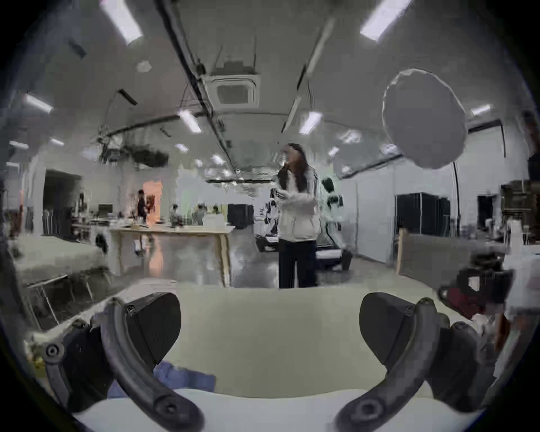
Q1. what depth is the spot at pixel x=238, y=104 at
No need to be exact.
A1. 2.9 m

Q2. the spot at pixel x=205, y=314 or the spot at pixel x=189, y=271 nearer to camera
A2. The spot at pixel x=205, y=314

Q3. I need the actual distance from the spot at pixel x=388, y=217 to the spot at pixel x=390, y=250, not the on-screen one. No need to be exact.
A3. 0.6 m

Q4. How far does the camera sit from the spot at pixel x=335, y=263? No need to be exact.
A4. 2.4 m

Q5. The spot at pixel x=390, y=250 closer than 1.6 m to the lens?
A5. No

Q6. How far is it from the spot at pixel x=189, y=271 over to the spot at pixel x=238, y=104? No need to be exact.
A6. 3.4 m

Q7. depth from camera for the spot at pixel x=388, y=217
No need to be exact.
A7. 2.6 m

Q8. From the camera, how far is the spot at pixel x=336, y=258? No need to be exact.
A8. 2.4 m

